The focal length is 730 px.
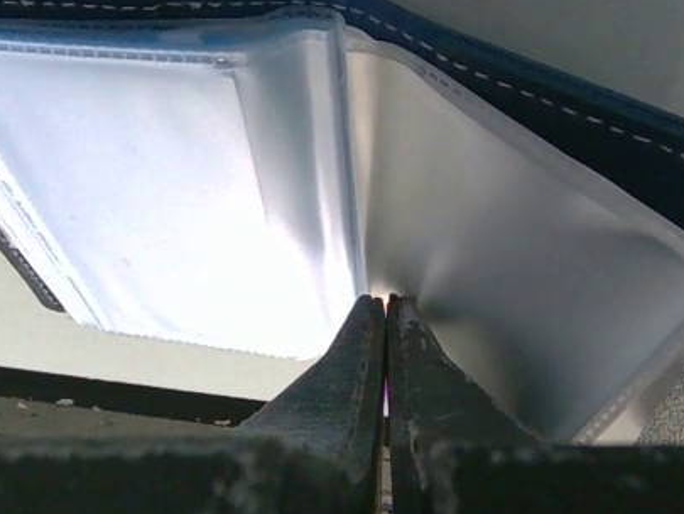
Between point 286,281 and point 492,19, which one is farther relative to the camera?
point 286,281

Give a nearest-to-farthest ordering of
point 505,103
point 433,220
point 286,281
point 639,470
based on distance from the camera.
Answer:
point 639,470
point 505,103
point 433,220
point 286,281

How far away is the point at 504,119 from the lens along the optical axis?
0.10 m

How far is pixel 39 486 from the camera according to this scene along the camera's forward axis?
3.5cm

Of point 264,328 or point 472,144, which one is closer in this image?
point 472,144

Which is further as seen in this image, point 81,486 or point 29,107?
point 29,107

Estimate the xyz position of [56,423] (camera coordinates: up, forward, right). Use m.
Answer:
(-0.060, 0.274, -0.103)

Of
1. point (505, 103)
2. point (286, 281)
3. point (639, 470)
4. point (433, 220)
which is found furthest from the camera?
point (286, 281)

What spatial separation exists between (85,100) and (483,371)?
0.08 m

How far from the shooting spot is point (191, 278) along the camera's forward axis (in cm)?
15.5

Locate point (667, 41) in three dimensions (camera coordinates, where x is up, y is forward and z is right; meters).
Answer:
(0.031, 0.100, 0.047)

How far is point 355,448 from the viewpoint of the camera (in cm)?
7.6

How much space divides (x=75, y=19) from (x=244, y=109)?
0.089ft

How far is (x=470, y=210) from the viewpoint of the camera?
11.3 centimetres

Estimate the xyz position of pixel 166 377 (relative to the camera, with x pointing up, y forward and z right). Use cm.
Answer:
(-3.7, 23.0, -5.4)

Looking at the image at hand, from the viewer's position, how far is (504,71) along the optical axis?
97 mm

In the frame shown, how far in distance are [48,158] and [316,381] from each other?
0.07 m

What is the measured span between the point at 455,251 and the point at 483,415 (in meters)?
0.04

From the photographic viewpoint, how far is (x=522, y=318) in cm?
11.9

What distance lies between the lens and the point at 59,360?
22.9cm

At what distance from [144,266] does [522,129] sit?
8.8cm

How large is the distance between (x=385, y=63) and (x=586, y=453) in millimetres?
78

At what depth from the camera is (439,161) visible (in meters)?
0.11
